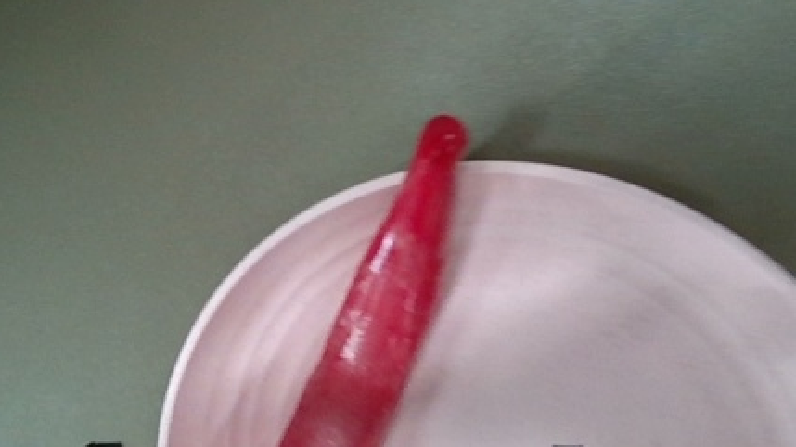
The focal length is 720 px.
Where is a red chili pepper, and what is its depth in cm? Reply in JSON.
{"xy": [353, 358], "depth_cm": 18.7}
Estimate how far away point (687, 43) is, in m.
0.183
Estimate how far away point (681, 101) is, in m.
0.185
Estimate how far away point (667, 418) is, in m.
0.189
